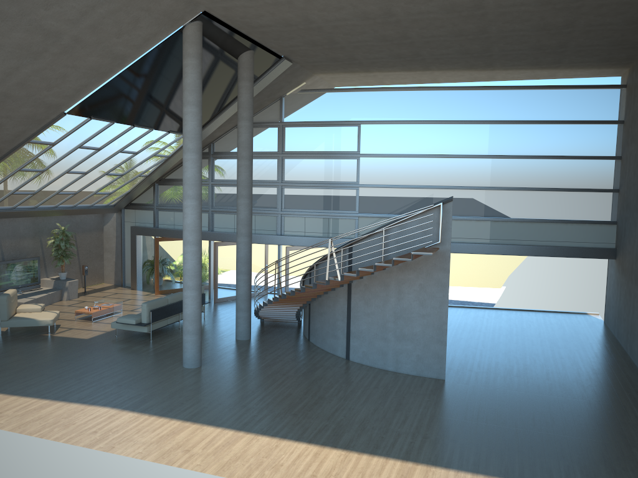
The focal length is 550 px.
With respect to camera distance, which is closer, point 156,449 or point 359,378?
point 156,449

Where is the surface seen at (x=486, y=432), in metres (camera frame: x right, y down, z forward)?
(2.60, 3.01, 8.58)

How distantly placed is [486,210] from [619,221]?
3445 mm

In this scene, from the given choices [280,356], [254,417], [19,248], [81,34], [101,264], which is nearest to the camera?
[254,417]

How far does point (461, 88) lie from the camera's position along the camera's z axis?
51.3ft

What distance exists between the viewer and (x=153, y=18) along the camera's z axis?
10.1 meters

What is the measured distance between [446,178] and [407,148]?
4.64 feet

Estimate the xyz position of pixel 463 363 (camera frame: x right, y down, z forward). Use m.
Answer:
(3.14, 2.72, 12.03)

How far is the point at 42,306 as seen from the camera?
47.2 feet

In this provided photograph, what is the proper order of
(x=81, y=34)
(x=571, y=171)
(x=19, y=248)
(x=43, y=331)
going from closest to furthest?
1. (x=81, y=34)
2. (x=43, y=331)
3. (x=571, y=171)
4. (x=19, y=248)

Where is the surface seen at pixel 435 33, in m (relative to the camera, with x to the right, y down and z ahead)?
(2.51, -4.43, 11.88)

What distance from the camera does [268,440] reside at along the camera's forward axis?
815 cm

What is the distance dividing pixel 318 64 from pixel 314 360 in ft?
26.2

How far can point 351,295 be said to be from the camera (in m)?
11.9

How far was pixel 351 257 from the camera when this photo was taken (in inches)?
468

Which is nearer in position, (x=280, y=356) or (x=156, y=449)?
(x=156, y=449)

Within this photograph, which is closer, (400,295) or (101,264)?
(400,295)

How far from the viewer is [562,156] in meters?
15.3

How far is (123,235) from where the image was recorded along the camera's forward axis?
20.3 m

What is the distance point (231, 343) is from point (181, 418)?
438 centimetres

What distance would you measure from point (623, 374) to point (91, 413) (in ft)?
34.0

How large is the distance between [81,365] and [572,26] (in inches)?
480

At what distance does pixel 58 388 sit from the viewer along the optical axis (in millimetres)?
10087
